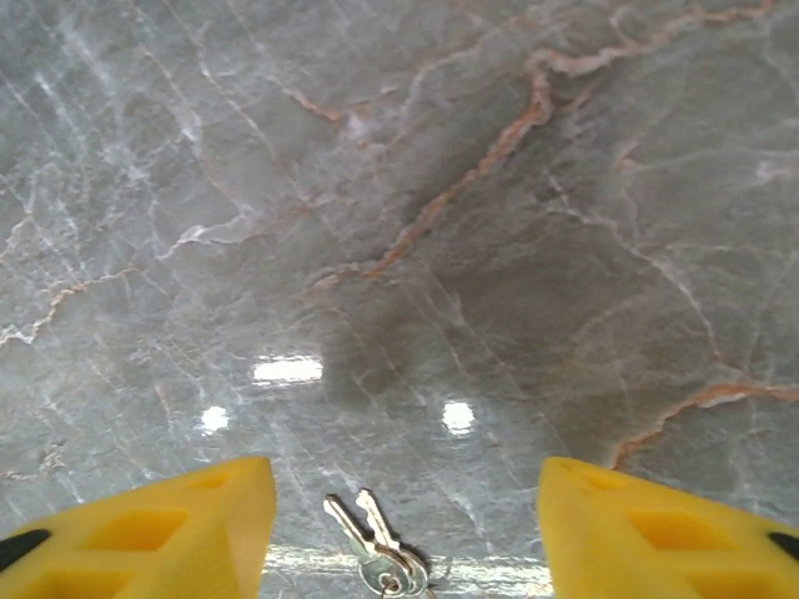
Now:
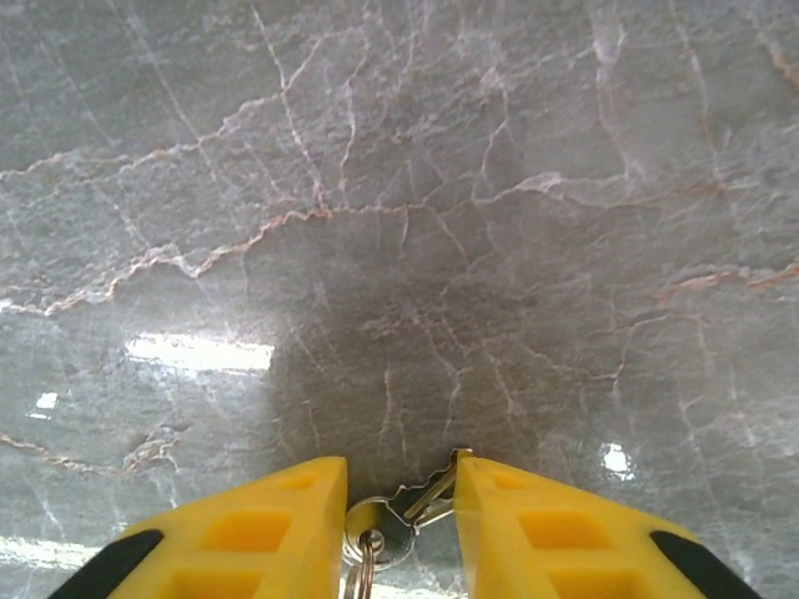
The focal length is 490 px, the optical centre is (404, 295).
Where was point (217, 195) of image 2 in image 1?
[23, 288]
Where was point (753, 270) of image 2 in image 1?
[360, 263]
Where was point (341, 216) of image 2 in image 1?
[90, 286]
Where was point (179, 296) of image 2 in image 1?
[27, 357]
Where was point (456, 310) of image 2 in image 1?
[178, 335]
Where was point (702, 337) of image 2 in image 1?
[347, 323]
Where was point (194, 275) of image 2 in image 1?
[29, 342]
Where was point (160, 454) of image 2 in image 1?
[57, 463]
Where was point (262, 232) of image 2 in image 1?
[54, 307]
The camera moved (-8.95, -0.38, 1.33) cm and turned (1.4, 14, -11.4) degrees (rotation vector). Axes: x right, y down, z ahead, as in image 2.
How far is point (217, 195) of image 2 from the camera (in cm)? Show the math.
Match in image 1: (23, 288)
Lens distortion: small
Without the rotation = (23, 288) rotated by (-1.4, -14, 11.4) degrees = (-207, 190)
Parallax in x = -207 − 217 = -424 px
Pixels from centre = -207 − 404 = -611 px
Depth = (focal length × move right − pixels from centre × move ahead) / parallax = (490 × (-8.95) − (-611) × 1.33) / (-424) = (-4385.5 − (-812.63)) / (-424) = -3572.87 / (-424) = 8.4 cm
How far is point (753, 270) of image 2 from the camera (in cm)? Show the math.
Match in image 1: (360, 263)
Lens distortion: small
Without the rotation = (360, 263) rotated by (-1.4, -14, 11.4) degrees = (242, 253)
Parallax in x = 242 − 753 = -511 px
Pixels from centre = 242 − 404 = -162 px
Depth = (focal length × move right − pixels from centre × move ahead) / parallax = (490 × (-8.95) − (-162) × 1.33) / (-511) = (-4385.5 − (-215.46)) / (-511) = -4170.04 / (-511) = 8.2 cm
